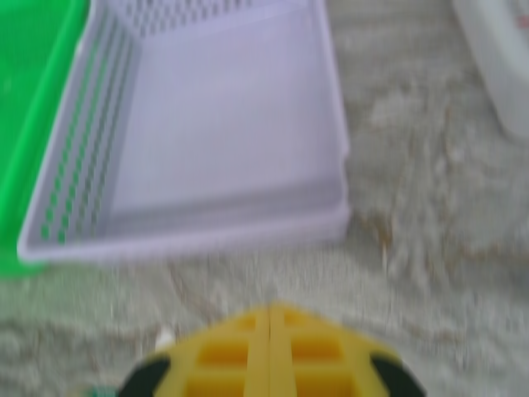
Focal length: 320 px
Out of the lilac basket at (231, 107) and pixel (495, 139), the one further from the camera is the lilac basket at (231, 107).
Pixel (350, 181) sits 28.4 centimeters from the camera.
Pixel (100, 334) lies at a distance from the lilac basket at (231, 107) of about 25.6 centimeters.
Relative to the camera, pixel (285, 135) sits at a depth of 31.9 centimeters.
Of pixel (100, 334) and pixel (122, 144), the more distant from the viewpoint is pixel (122, 144).
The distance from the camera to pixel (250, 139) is 32.8 centimeters.
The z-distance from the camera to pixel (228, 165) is 32.3 centimeters.
